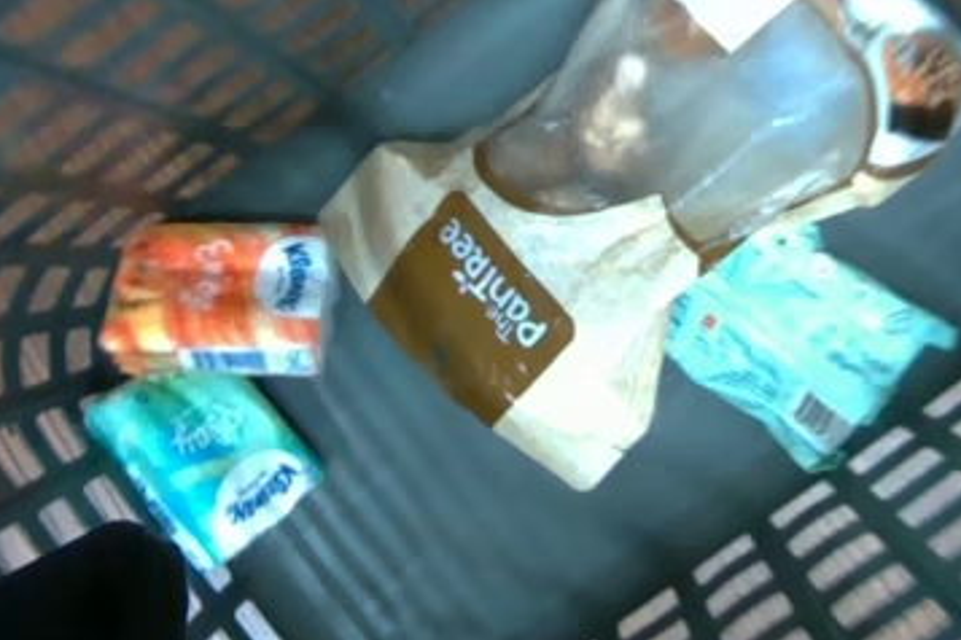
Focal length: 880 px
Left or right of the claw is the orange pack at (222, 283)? left
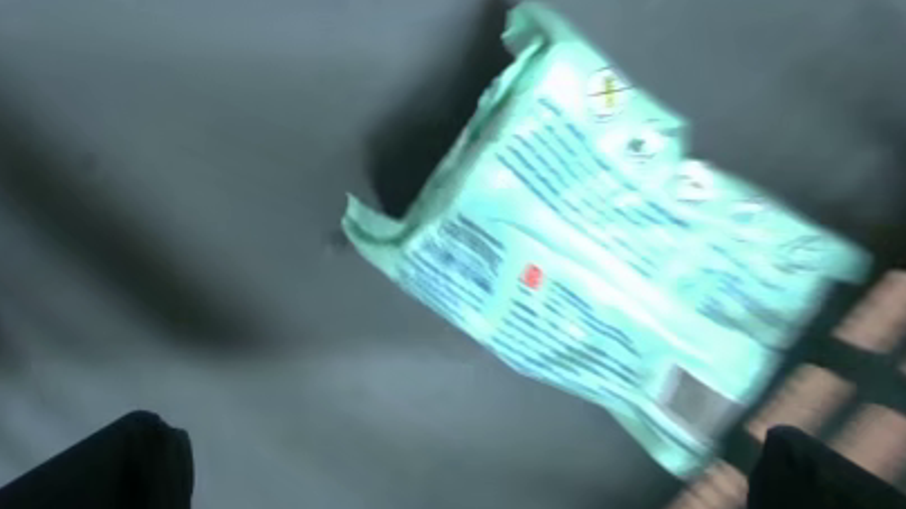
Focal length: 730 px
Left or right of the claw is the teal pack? right
